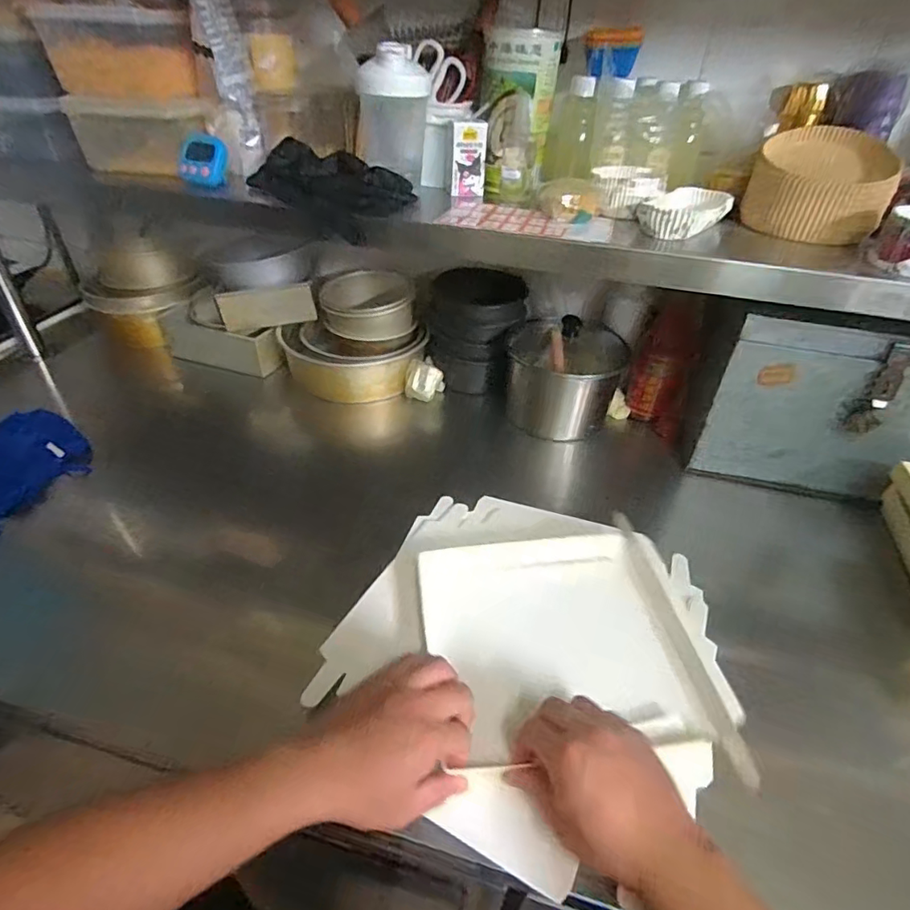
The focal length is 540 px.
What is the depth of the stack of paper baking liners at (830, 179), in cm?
63.9
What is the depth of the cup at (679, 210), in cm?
64.1
